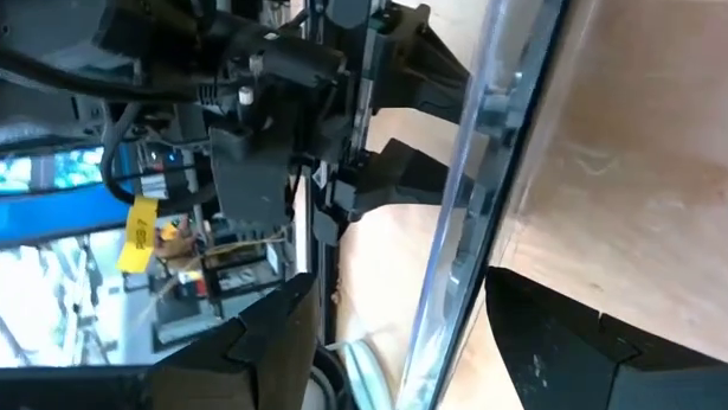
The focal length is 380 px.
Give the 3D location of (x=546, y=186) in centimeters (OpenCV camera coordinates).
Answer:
(10.0, -1.0, 21.1)

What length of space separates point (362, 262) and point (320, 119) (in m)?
0.29

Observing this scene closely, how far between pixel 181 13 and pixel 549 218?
0.20 metres

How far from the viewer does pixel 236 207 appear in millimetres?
179

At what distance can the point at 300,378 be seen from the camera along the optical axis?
0.09m

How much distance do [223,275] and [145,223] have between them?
4.38m

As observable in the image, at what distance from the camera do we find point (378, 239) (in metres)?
0.40

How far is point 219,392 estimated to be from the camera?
1.91 inches

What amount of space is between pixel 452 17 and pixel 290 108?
0.466ft

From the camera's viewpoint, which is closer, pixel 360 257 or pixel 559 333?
pixel 559 333

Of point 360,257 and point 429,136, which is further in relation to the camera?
point 360,257

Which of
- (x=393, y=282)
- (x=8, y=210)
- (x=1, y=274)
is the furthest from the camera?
(x=1, y=274)

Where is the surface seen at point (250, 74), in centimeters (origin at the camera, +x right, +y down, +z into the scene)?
(-4.9, -5.7, 16.6)

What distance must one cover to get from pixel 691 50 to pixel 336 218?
0.18 meters

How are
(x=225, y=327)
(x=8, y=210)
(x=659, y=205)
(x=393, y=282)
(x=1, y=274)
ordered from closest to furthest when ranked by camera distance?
(x=225, y=327) < (x=659, y=205) < (x=393, y=282) < (x=8, y=210) < (x=1, y=274)

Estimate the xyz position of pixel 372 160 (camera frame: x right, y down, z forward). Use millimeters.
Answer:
(5, -26, 229)

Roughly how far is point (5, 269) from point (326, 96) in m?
4.83

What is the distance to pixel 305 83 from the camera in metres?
0.17

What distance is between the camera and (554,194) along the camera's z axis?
20.7 centimetres

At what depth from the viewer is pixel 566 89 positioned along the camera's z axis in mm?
190

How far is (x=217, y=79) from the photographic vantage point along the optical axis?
6.78 inches

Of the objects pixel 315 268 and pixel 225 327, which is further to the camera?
pixel 315 268

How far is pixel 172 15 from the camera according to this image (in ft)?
0.50
